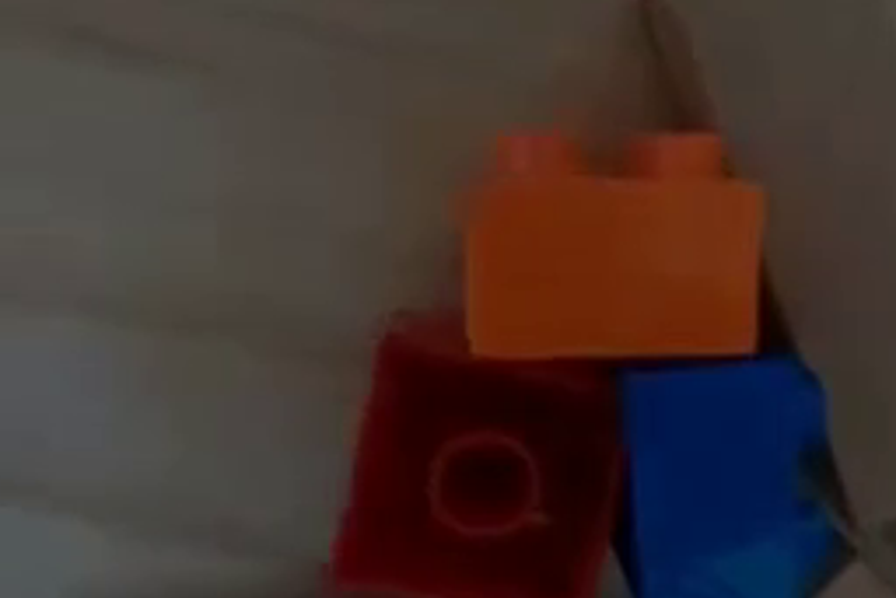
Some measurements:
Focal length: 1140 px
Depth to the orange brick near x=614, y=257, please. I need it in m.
The camera is 0.124 m from the orange brick near x=614, y=257.

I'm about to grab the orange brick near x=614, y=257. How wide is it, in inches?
Probably around 0.8 in.

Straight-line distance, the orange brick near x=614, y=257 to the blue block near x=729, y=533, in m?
Straight line: 0.036 m.

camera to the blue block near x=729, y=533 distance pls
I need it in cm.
13.6 cm.

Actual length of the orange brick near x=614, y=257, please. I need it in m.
I'd say 0.032 m.

